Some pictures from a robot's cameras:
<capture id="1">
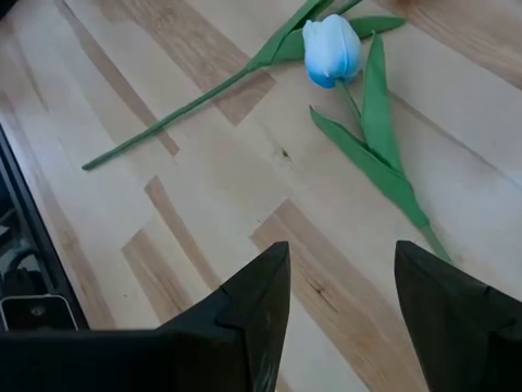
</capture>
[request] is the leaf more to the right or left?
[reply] Right
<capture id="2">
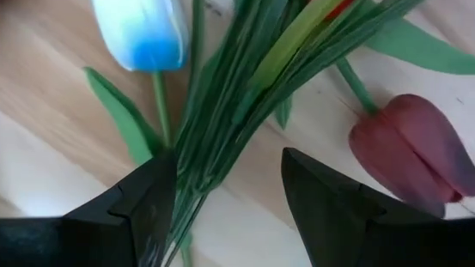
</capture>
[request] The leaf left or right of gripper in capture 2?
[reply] Left
